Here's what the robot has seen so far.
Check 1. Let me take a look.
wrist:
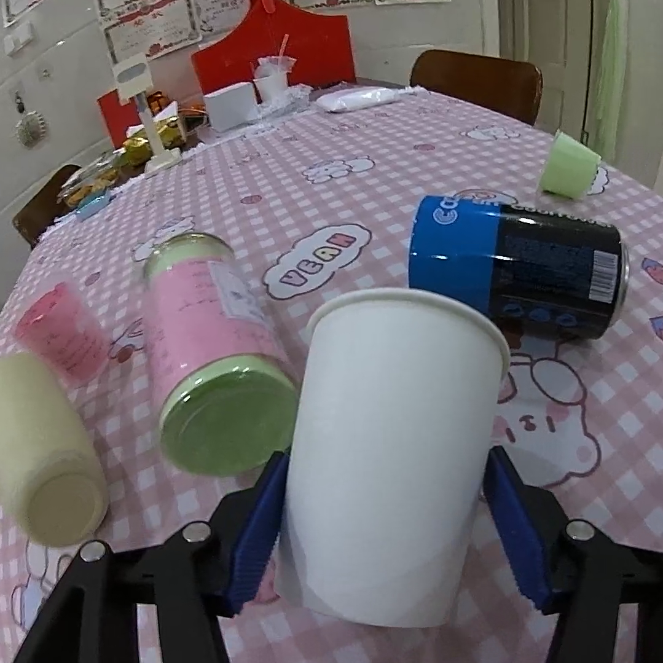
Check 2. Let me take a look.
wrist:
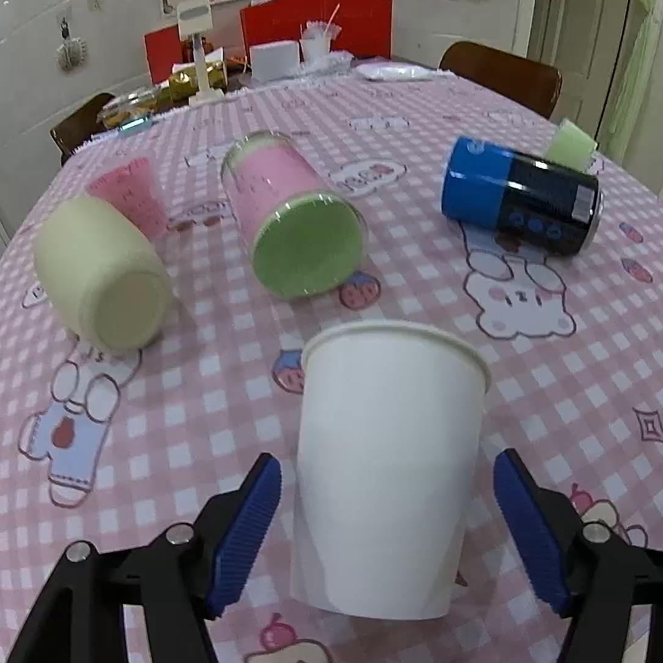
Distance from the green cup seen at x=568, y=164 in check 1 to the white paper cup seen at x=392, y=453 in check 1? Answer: I get 298 mm.
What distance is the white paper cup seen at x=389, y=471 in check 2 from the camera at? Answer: Roughly 103 mm.
